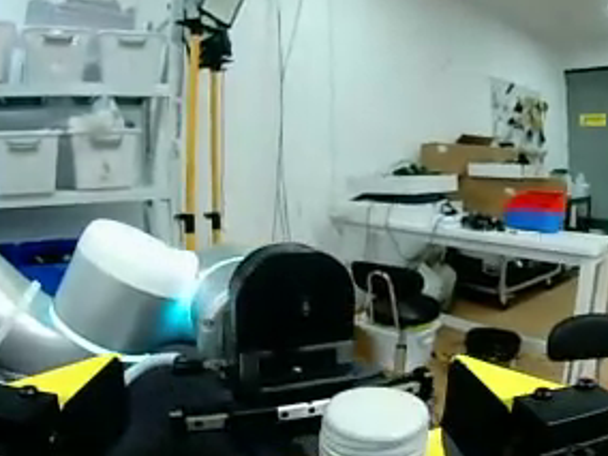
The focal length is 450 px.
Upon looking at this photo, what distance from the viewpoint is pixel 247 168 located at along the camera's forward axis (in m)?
2.386

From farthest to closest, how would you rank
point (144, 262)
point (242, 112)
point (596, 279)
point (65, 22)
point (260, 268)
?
point (242, 112) > point (65, 22) > point (596, 279) > point (144, 262) > point (260, 268)

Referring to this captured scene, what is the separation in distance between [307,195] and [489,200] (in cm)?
117.9

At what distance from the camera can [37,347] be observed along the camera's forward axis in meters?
0.295

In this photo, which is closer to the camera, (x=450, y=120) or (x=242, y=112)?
(x=242, y=112)

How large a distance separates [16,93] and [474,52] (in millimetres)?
3352

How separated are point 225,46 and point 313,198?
43.64 inches

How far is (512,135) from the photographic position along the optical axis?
3.742 metres

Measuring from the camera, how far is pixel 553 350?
1.101 metres

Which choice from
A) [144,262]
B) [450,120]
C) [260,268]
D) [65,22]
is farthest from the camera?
[450,120]

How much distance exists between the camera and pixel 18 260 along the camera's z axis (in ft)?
5.485

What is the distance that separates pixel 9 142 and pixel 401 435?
5.283 ft

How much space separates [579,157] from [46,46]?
508.6cm

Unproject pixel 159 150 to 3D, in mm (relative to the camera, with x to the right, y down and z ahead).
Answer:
(-630, -335, 1883)

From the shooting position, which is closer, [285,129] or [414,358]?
[414,358]

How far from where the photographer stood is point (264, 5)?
7.727 ft

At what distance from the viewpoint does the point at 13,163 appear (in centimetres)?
133.0

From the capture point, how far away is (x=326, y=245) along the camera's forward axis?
271.7 centimetres

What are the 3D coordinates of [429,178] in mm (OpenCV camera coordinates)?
(615, -239, 2149)

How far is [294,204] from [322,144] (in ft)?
1.304

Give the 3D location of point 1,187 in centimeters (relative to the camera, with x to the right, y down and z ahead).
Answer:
(-105.8, -13.6, 132.0)

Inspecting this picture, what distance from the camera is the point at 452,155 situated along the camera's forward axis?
2.893 m

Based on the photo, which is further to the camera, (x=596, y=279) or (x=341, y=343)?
(x=596, y=279)
